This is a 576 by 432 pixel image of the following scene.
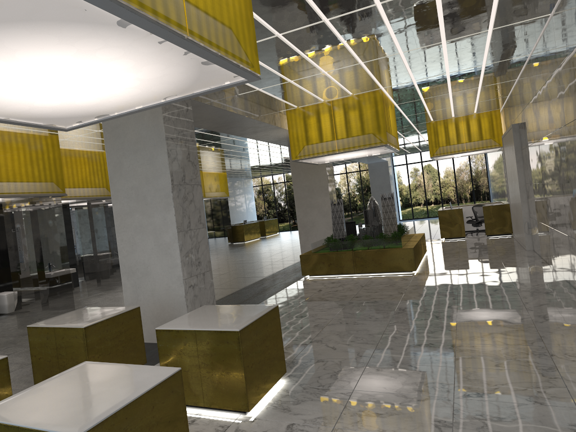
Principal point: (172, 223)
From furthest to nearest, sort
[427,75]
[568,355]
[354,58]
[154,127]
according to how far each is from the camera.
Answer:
[427,75] > [354,58] > [154,127] > [568,355]

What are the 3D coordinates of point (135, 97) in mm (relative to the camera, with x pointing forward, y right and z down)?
(5735, -419, -1509)

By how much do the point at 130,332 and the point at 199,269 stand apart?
277 cm

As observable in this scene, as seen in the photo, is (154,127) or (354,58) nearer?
(154,127)

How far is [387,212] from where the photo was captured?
700 inches

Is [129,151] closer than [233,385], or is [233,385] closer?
[233,385]

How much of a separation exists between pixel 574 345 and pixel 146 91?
7470mm

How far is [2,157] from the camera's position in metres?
14.1

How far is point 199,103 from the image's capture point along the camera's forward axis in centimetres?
1171

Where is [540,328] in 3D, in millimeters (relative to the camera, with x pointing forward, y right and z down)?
(8347, 6408, 1824)

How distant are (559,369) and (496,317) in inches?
118

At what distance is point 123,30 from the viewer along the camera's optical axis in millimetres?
3724

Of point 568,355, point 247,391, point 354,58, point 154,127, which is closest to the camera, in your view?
point 247,391

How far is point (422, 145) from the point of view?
3651 centimetres

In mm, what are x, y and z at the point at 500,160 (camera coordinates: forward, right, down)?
(26135, 17954, -3415)

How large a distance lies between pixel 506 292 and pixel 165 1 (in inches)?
447

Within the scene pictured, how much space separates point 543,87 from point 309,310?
311 inches

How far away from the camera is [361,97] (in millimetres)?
15321

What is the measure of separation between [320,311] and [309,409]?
5682 mm

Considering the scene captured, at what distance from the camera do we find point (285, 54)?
34.2 feet

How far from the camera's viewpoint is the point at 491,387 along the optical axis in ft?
20.3

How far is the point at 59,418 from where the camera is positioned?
3885mm

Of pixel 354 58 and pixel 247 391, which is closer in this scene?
pixel 247 391
